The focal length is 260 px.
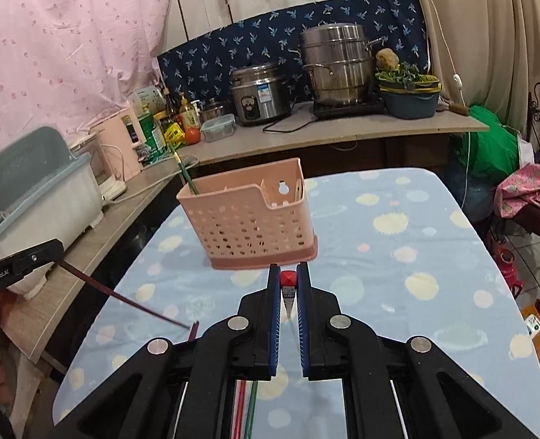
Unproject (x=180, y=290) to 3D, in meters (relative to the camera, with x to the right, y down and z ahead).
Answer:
(-0.153, 0.122, 0.416)

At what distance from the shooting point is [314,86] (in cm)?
90.6

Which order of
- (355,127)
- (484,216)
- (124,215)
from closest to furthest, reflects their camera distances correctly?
(124,215) < (355,127) < (484,216)

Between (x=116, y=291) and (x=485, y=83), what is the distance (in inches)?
65.09

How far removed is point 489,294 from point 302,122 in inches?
34.86

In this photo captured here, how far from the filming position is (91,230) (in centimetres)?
57.3

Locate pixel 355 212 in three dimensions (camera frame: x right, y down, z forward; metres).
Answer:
(0.159, -0.013, 0.467)

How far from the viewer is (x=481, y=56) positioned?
0.733 m

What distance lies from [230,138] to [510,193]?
114.3cm

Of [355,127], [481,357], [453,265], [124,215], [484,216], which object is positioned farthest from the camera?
[484,216]

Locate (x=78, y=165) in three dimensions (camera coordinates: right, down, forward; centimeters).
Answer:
(-47.0, -12.3, 49.6)

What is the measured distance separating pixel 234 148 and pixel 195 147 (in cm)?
25.7

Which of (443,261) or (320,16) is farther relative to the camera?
(320,16)

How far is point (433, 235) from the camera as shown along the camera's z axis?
0.357m

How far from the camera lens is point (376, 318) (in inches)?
10.98

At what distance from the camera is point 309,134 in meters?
0.823

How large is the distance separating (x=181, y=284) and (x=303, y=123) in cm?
76.3

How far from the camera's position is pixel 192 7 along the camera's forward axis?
106.9 centimetres

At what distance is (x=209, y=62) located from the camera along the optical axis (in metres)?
1.185

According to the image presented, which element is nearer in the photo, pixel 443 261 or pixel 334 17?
pixel 443 261

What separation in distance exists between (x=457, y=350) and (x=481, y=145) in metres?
0.896

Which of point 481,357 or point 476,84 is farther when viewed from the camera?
point 476,84

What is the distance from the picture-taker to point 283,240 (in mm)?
383
